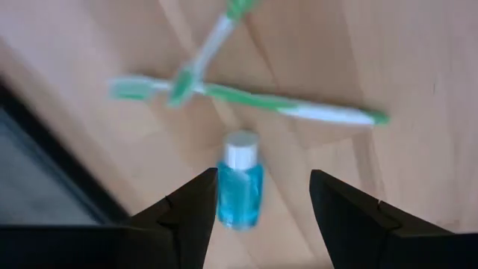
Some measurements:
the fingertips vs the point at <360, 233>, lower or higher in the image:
higher
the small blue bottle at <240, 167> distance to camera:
0.16m
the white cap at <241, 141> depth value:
0.16m
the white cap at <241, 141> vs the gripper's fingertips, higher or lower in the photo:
higher
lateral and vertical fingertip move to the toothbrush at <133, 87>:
left: 0.08m, up: 0.03m
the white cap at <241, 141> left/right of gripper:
left
